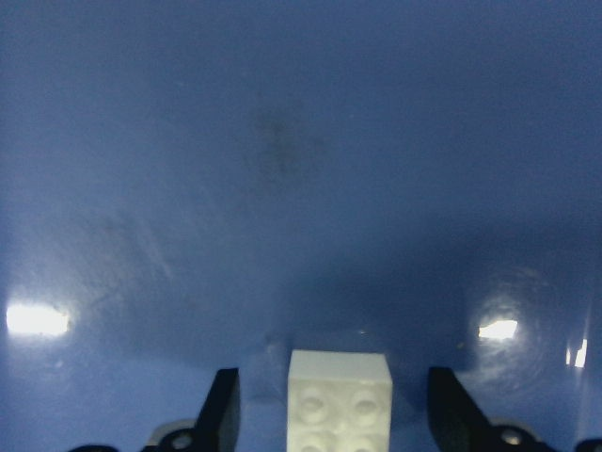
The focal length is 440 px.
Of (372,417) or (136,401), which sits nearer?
(372,417)

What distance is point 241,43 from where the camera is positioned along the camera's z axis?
0.139 m

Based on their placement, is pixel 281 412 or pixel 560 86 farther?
pixel 281 412

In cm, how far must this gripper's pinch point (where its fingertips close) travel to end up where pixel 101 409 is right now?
8.9

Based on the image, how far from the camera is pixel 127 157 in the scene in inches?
5.79

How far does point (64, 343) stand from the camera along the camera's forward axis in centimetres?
15.9

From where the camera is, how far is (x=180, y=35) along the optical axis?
0.458 ft

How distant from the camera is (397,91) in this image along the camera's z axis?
0.454 feet

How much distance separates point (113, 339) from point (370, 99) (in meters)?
0.123

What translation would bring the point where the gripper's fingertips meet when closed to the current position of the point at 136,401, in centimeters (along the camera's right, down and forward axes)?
(-7.4, 0.7, 0.1)

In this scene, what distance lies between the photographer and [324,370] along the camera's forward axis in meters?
0.139

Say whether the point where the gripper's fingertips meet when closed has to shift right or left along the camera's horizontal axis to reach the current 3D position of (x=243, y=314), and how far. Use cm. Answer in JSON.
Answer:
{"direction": "left", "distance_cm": 3.4}

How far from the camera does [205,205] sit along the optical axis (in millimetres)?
148

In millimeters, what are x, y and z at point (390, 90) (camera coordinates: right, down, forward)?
(28, -43, 138)

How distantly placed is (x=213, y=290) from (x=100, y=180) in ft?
0.176

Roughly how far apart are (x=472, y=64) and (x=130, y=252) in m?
0.129

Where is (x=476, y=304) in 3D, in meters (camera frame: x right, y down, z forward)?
(0.059, 0.026, 0.148)

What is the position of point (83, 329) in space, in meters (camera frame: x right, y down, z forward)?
(-0.080, 0.037, 0.158)

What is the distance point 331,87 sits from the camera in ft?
0.457

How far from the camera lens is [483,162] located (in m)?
0.140

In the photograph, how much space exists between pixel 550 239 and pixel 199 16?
134mm

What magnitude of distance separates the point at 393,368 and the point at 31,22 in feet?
0.552

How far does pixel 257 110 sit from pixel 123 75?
45mm

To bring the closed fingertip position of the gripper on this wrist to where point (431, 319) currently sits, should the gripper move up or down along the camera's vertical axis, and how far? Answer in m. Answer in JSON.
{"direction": "up", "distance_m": 0.026}
